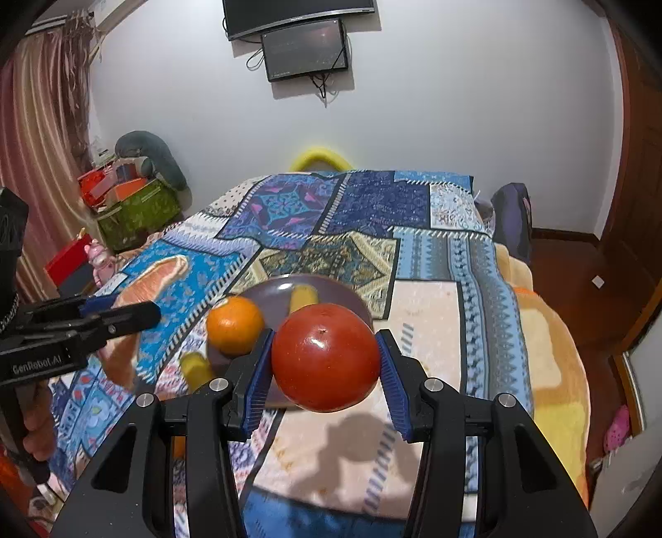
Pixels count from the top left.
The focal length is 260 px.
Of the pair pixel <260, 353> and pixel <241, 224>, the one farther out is pixel <241, 224>.
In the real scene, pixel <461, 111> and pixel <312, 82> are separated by 75.1 centimetres, point to point.
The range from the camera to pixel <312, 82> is 99.1 centimetres.
